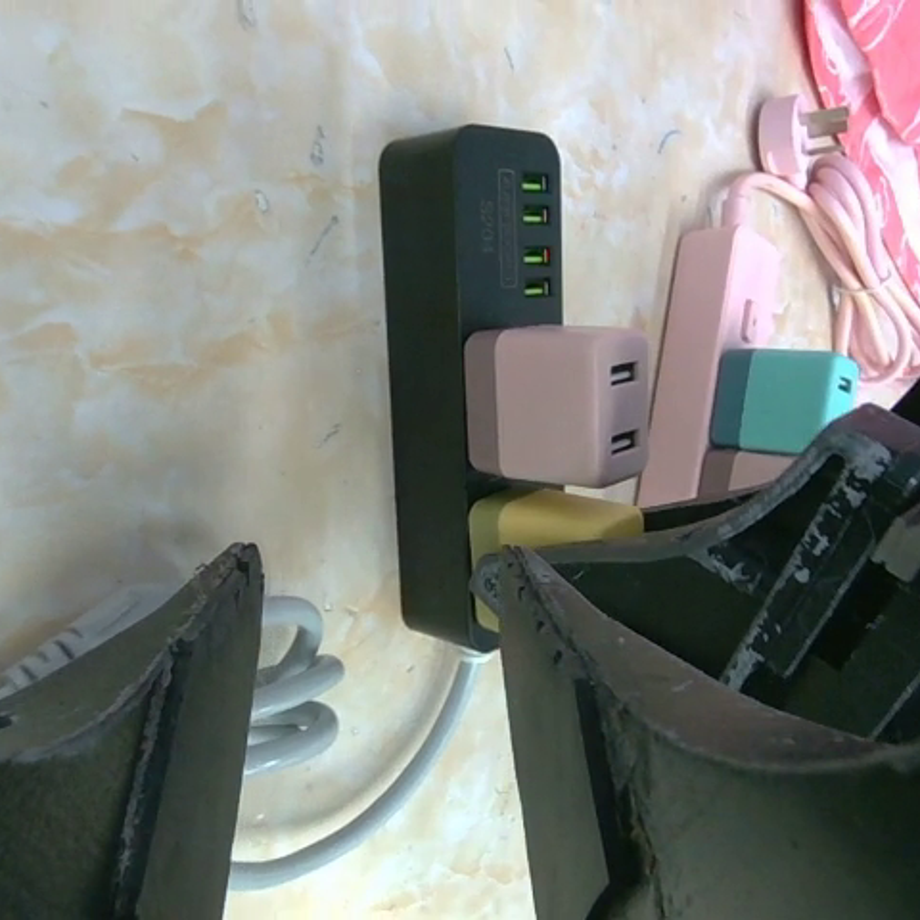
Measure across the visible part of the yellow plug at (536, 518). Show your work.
Physical size ≈ 4.3 cm
Endpoints: (470, 531), (619, 504)
Size in the image = √((619 - 470)² + (531 - 504)²) = 151 px
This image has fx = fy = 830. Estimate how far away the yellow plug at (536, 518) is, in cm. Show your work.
Distance from the camera = focal length · physical size / size in the image = 830 · 4.3 / 151 = 23.6 cm
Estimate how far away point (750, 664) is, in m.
0.160
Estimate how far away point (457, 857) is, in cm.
30.9
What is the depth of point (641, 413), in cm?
21.8
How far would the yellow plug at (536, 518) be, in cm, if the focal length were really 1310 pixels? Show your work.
Distance from the camera = focal length · physical size / size in the image = 1310 · 4.3 / 151 = 37.3 cm
